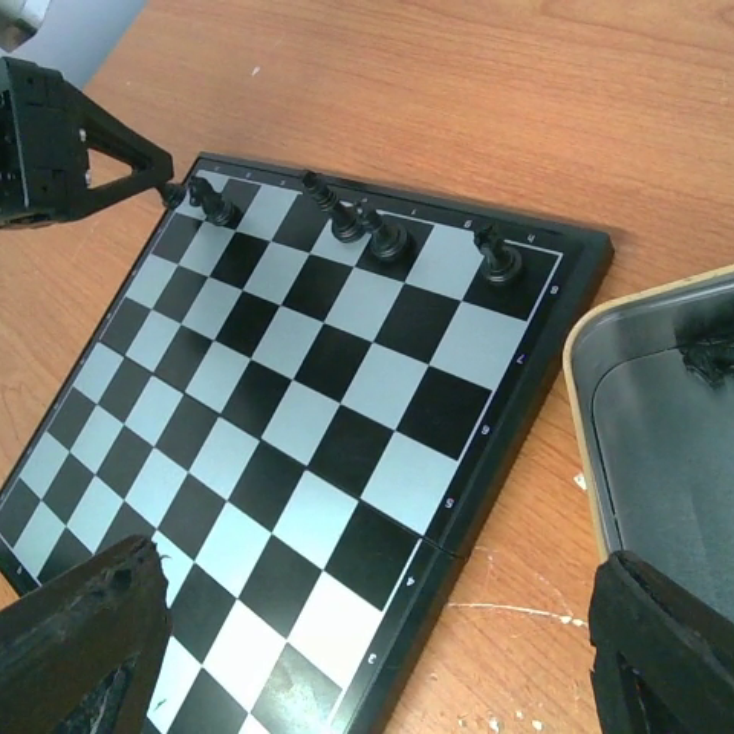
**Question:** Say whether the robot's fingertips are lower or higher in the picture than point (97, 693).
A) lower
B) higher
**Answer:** B

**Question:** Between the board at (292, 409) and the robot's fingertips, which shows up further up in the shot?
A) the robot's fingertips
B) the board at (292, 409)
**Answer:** B

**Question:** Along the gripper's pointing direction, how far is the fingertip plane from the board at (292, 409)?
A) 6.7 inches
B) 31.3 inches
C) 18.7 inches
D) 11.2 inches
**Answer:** A

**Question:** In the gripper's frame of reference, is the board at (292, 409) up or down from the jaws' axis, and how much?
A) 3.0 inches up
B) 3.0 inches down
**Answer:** B

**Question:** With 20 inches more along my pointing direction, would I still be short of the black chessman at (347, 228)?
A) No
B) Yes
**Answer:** A

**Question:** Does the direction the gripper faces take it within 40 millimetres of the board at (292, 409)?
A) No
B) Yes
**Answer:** A

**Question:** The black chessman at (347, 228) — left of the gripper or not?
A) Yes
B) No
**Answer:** A

